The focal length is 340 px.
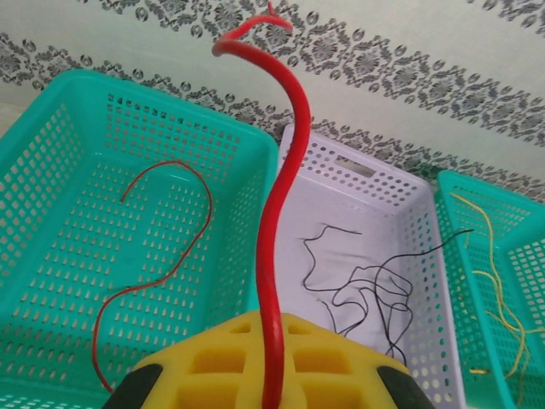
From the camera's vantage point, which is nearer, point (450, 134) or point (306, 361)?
point (306, 361)

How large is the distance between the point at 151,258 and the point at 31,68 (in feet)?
0.91

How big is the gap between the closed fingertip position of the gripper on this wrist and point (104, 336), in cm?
30.6

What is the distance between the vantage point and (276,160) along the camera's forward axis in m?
0.41

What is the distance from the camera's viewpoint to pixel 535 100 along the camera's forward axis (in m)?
0.47

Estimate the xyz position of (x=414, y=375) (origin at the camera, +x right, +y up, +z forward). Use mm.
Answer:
(183, -208, 411)

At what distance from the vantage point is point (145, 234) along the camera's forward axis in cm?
40.7

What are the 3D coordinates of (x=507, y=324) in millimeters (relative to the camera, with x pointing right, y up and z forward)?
(381, -185, 525)

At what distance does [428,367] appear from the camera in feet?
1.29

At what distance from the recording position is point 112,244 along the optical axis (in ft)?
1.27

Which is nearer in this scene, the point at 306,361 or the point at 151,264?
the point at 306,361

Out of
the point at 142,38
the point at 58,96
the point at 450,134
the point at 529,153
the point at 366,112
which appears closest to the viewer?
the point at 58,96

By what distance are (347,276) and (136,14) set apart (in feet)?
1.37

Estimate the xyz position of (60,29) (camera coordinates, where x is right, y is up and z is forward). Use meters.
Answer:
(-0.231, 0.199, 0.371)

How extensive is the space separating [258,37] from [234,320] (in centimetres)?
37.9

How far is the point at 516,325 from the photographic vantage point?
0.54 metres

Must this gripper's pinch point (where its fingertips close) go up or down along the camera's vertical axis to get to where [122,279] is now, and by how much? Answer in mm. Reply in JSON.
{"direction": "down", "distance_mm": 46}

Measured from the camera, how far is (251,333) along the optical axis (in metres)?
0.08

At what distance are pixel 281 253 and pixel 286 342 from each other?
0.39 meters

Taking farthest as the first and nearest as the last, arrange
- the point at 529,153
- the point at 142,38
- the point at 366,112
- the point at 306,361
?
the point at 529,153
the point at 366,112
the point at 142,38
the point at 306,361

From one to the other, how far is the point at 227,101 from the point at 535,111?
0.45 metres

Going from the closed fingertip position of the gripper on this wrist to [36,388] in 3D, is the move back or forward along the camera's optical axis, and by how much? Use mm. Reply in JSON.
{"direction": "forward", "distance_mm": 197}

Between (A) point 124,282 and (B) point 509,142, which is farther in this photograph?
(B) point 509,142

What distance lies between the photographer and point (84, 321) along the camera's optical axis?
0.34 metres

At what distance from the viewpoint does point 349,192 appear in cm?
56.3

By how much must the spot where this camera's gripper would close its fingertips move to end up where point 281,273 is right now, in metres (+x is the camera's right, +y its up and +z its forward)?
(0.018, -0.052, 0.349)

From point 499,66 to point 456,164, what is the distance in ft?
0.62
